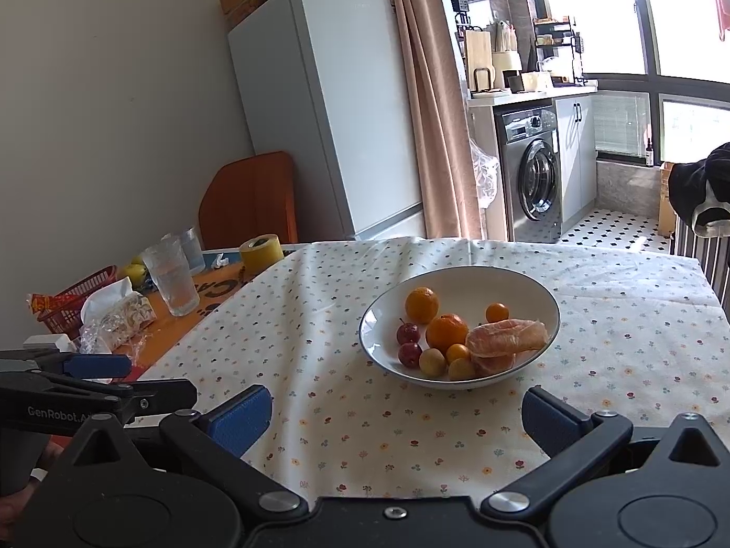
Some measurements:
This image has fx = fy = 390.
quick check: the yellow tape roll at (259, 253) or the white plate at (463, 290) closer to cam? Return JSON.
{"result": "white plate"}
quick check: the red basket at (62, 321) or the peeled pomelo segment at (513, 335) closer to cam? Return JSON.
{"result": "peeled pomelo segment"}
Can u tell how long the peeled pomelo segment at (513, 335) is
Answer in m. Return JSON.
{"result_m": 0.074}
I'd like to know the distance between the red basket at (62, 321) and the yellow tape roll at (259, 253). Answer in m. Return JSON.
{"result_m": 0.464}
